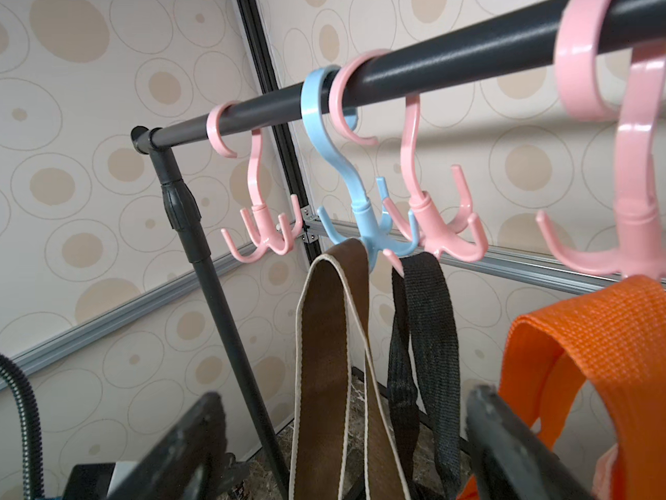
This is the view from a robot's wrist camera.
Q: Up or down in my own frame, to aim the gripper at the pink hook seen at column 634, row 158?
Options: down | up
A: up
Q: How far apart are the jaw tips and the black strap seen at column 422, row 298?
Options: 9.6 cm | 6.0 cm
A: 9.6 cm
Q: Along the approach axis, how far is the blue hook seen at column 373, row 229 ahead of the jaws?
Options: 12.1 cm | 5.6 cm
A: 12.1 cm
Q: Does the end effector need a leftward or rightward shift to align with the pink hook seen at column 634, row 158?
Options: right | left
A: right
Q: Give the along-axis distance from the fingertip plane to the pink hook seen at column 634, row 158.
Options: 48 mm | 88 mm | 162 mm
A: 48 mm
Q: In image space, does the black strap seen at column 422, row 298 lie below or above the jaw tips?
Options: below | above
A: above
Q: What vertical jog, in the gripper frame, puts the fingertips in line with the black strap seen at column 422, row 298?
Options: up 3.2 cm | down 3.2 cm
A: down 3.2 cm
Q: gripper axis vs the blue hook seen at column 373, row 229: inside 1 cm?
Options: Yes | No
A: No
